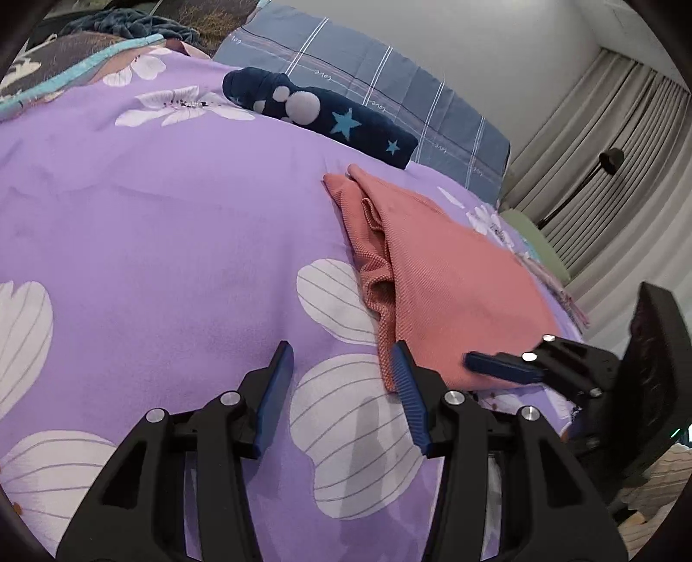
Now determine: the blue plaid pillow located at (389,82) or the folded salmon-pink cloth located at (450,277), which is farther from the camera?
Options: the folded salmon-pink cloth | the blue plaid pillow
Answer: the blue plaid pillow
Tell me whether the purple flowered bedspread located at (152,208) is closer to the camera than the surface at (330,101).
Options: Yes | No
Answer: Yes
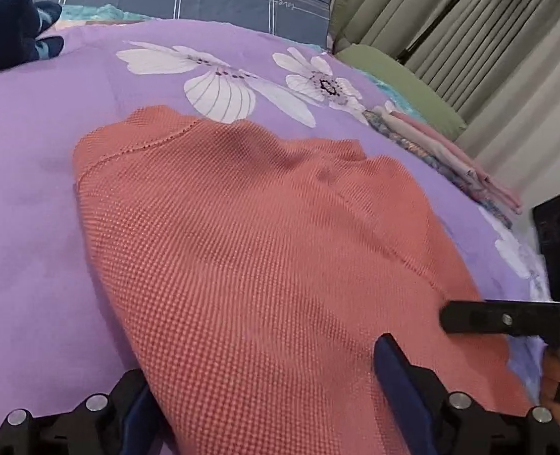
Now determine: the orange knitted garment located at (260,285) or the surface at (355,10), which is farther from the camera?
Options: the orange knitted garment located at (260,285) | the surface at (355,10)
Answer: the surface at (355,10)
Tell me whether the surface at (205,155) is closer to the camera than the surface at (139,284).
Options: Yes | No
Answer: No
